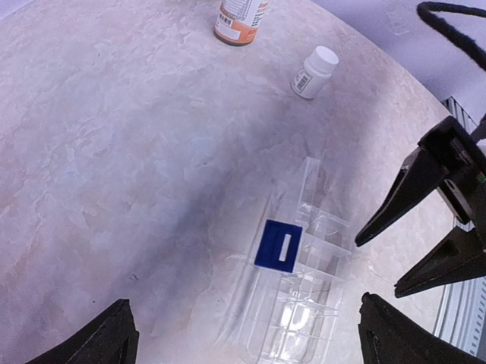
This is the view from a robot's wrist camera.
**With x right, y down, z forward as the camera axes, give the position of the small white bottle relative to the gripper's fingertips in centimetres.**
(7.4, -16.6, 16.8)

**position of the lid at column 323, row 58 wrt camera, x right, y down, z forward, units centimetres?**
(8.2, -12.7, 24.9)

